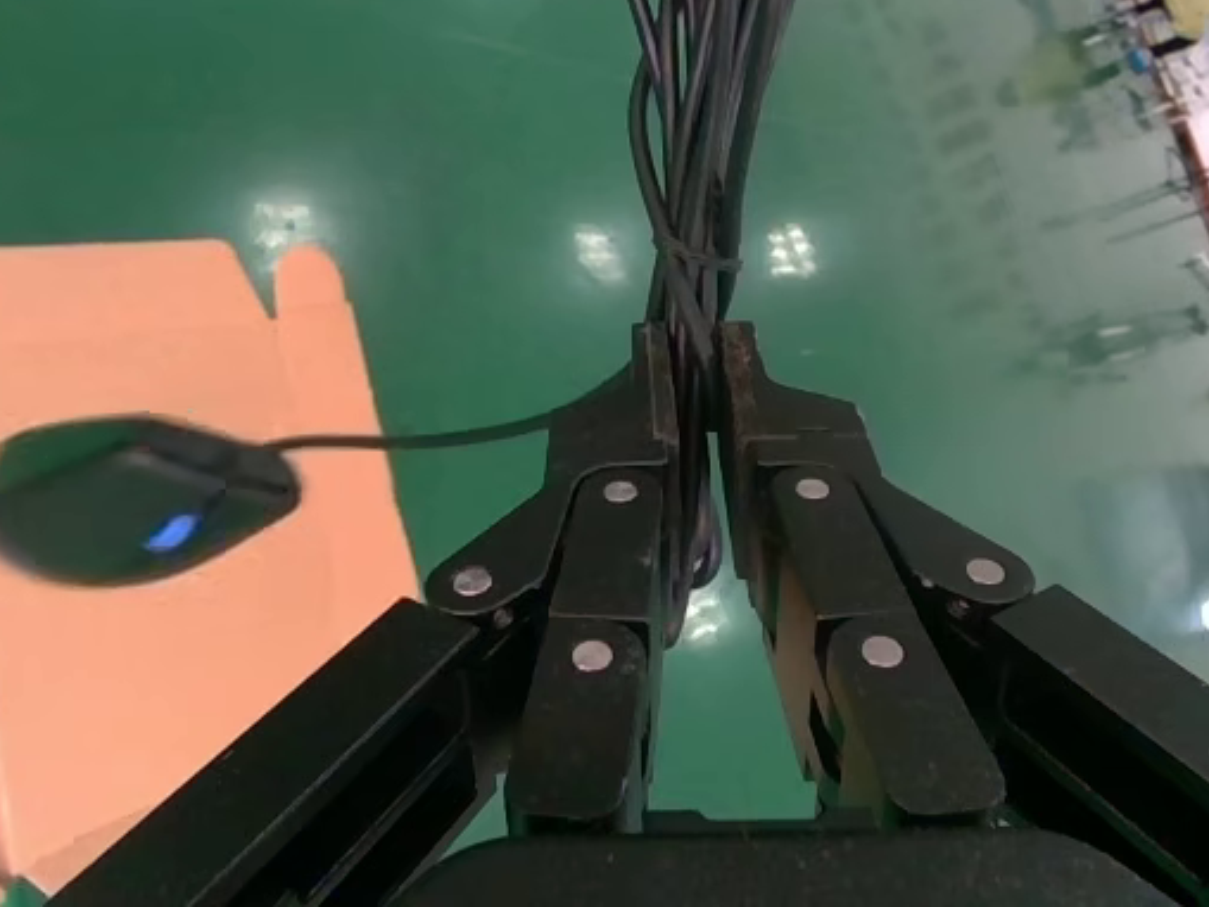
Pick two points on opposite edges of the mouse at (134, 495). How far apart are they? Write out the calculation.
Physical size ≈ 7.9 cm
Edges: (134, 416), (134, 582)
Size in pixels = 582 - 416 = 166 px
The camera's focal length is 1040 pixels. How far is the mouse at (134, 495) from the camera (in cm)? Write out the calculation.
Distance from the camera = focal length × physical size / size in pixels = 1040 × 7.9 / 166 = 49.5 cm
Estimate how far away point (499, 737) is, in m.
0.099
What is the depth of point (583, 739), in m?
0.081
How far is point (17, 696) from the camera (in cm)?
42.8
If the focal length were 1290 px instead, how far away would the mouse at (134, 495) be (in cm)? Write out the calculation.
Distance from the camera = focal length × physical size / size in pixels = 1290 × 7.9 / 166 = 61.4 cm
